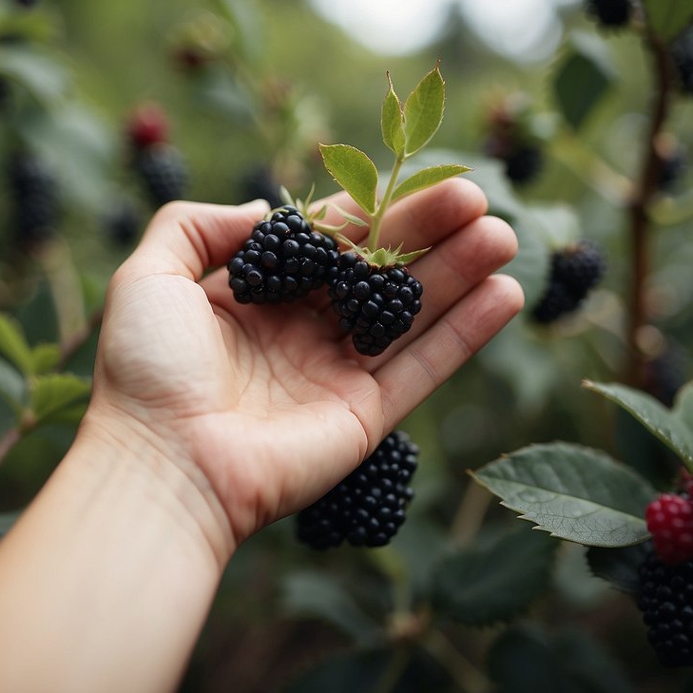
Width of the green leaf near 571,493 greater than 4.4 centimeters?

no

